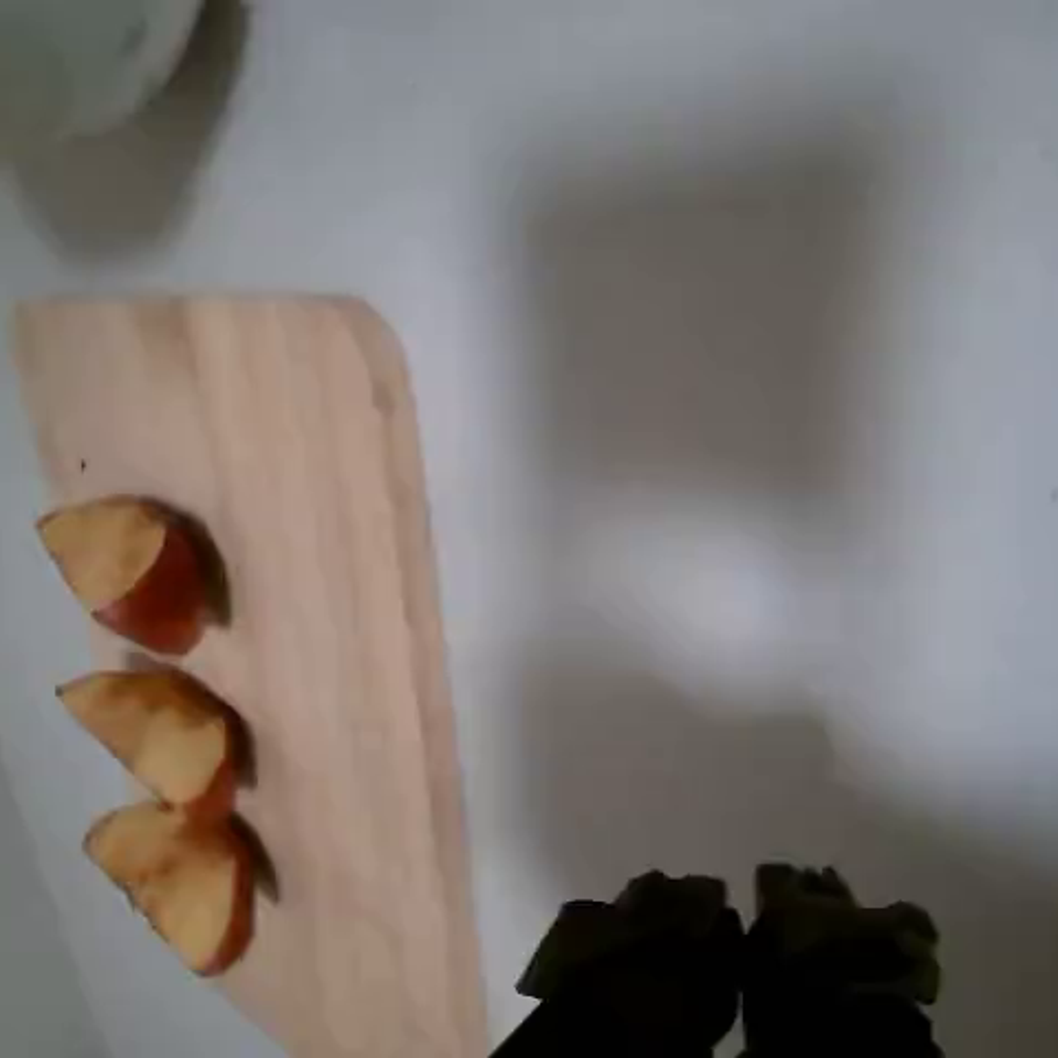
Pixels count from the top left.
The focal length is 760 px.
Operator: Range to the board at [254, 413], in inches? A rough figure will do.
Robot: ~5 in.
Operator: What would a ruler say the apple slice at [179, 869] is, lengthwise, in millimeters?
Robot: ~39 mm.
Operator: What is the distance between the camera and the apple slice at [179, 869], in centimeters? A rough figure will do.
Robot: ~16 cm.
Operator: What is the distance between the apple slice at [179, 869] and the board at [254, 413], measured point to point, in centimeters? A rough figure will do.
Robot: ~10 cm.
